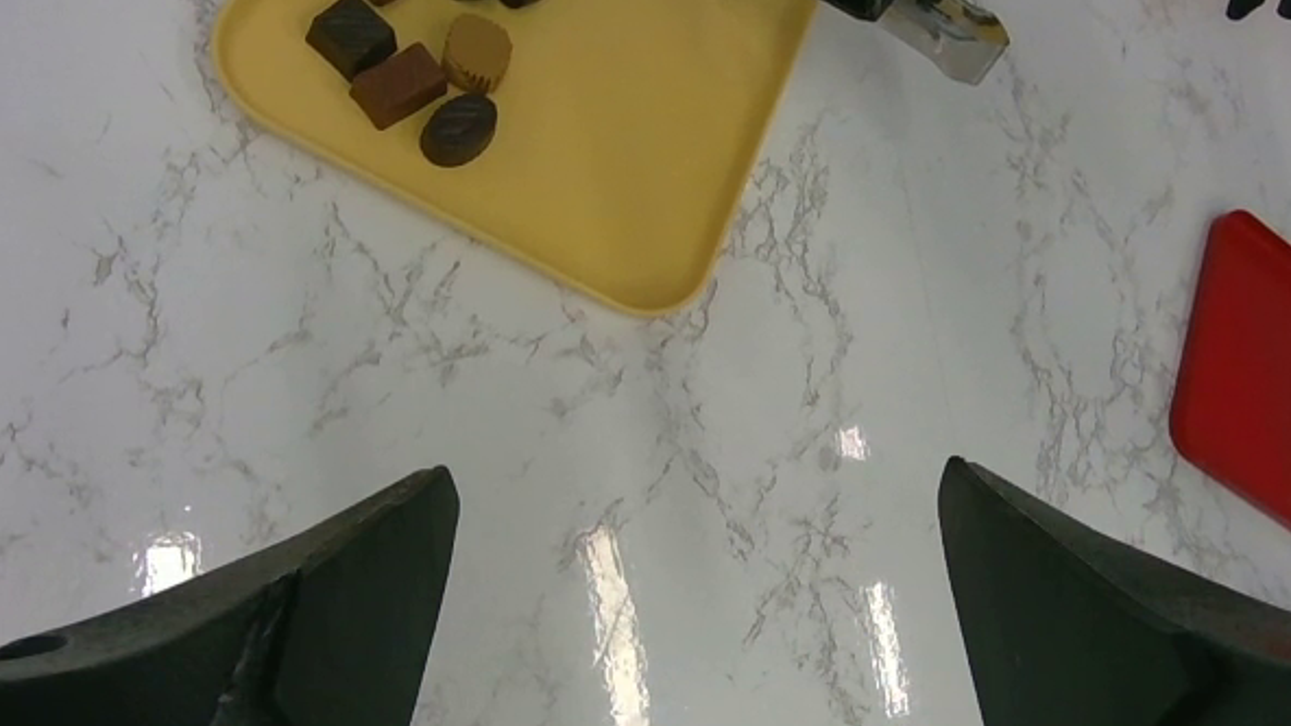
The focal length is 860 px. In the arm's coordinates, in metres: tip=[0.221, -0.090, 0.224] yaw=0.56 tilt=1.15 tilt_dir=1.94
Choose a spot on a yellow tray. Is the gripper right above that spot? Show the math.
Yellow tray: pixel (642, 86)
Going straight down, the gripper lands at: (489, 537)
Offset right in the picture ≈ 0.060 m
Offset up in the picture ≈ 0.212 m
Picture right, in the arm's axes = (cos(yaw), sin(yaw)) = (cos(0.56), sin(0.56)) = (0.847, 0.531)
Picture up, in the arm's axes = (-sin(yaw), cos(yaw)) = (-0.531, 0.847)
Move = offset right * picture right + offset up * picture up = 0.060 * (0.847, 0.531) + 0.212 * (-0.531, 0.847) = (-0.062, 0.211) m
New position = tip + move = (0.221, -0.090) + (-0.062, 0.211) = (0.159, 0.121) m
Distance to move = sqrt((-0.062)^2 + 0.211^2) = 0.220 m
Lined up (within 0.02 m)? 0.220 >= 0.02, so no
